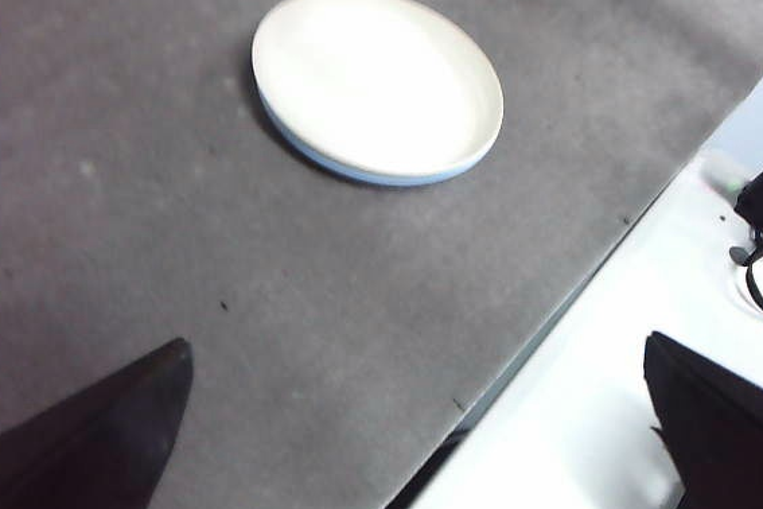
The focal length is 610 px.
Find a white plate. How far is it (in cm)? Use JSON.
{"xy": [373, 82], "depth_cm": 51.0}
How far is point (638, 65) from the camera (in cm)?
62.8
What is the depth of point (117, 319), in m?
0.363
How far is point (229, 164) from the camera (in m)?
0.440
